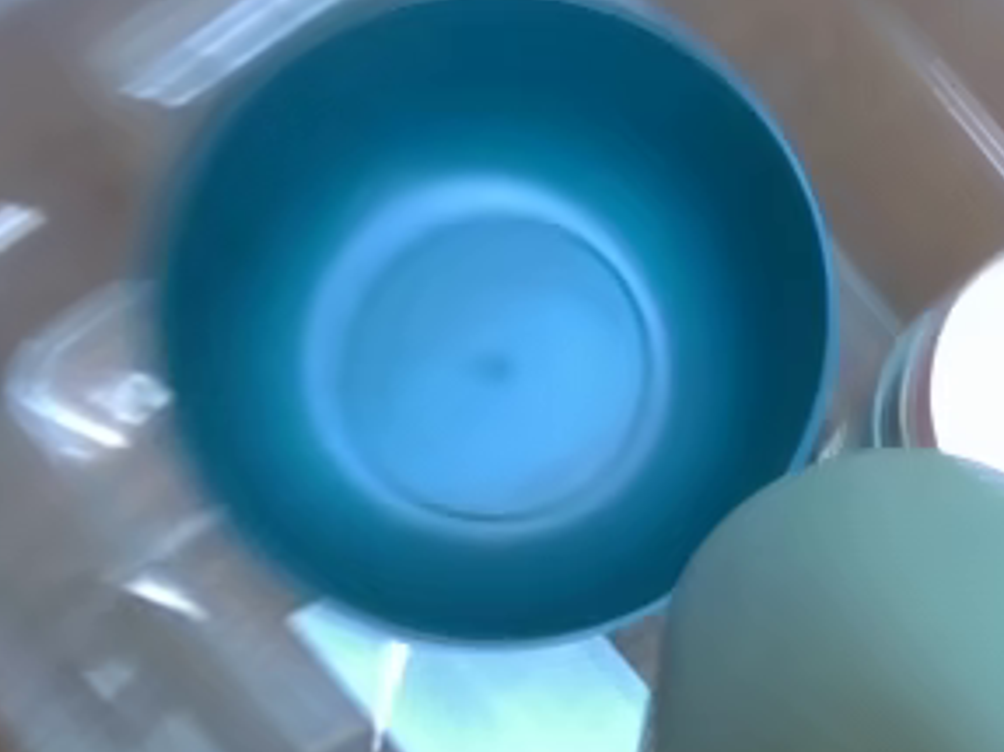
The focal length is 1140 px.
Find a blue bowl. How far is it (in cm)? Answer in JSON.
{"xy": [495, 274], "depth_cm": 34.4}
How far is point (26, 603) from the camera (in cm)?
34.9
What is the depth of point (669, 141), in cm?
31.6
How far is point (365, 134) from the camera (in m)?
0.312
